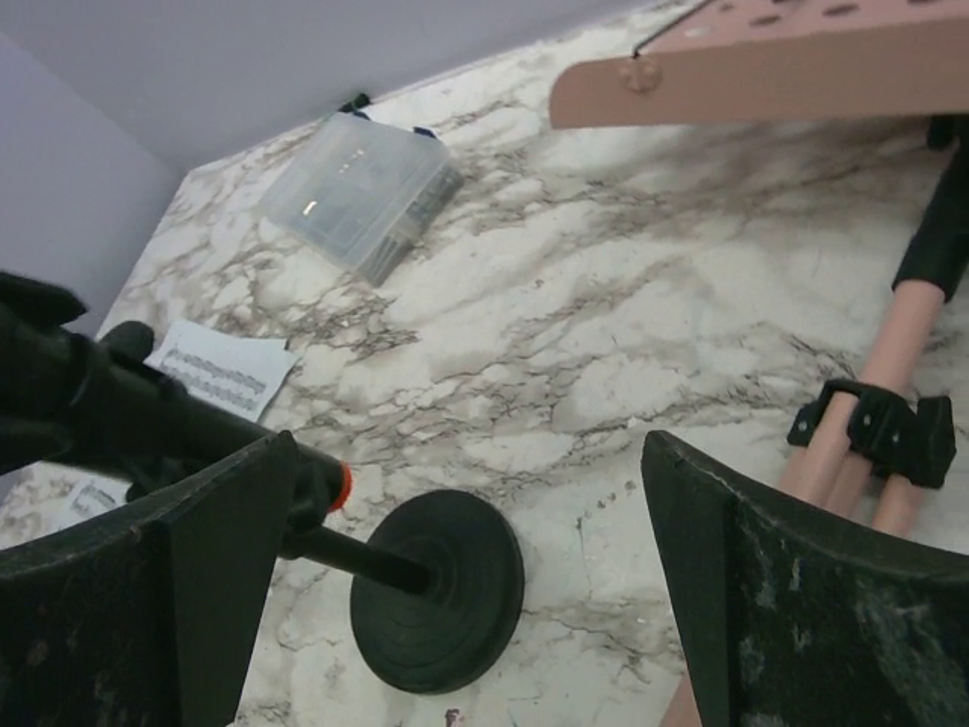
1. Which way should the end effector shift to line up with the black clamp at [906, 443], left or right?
right
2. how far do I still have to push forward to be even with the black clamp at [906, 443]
4.4 centimetres
